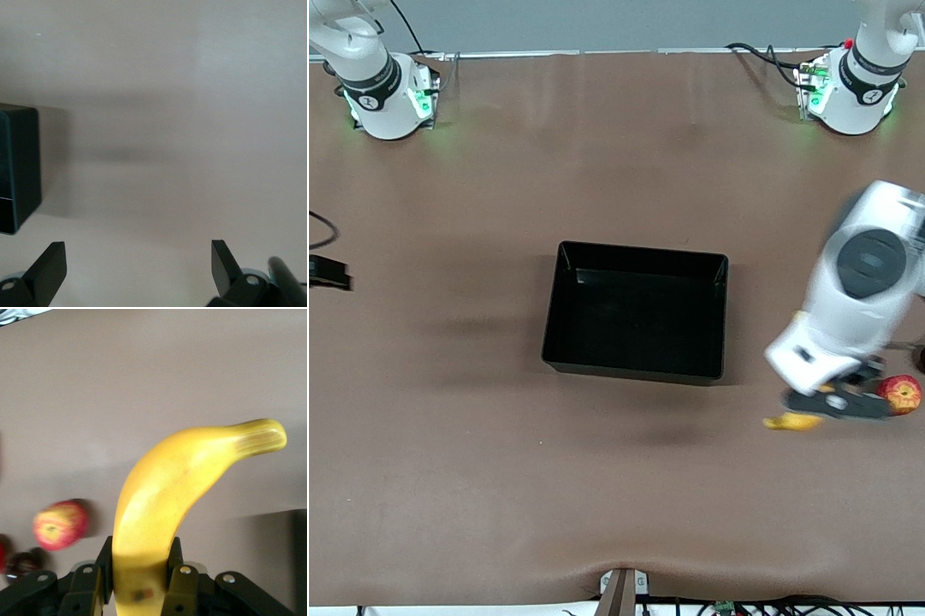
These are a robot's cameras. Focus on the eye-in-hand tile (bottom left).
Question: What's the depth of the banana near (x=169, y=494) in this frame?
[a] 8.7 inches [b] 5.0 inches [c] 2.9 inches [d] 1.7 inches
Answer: [b] 5.0 inches

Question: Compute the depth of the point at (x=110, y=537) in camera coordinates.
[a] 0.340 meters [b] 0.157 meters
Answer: [b] 0.157 meters

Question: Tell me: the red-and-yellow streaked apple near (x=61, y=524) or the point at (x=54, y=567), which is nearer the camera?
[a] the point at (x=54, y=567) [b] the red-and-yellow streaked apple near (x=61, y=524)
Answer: [b] the red-and-yellow streaked apple near (x=61, y=524)

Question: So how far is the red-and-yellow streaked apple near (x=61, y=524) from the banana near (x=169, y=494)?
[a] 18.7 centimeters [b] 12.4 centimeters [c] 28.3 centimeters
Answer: [c] 28.3 centimeters

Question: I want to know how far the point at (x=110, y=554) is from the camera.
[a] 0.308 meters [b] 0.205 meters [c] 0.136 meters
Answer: [c] 0.136 meters

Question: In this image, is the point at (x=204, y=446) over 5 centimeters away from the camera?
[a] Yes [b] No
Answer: [a] Yes

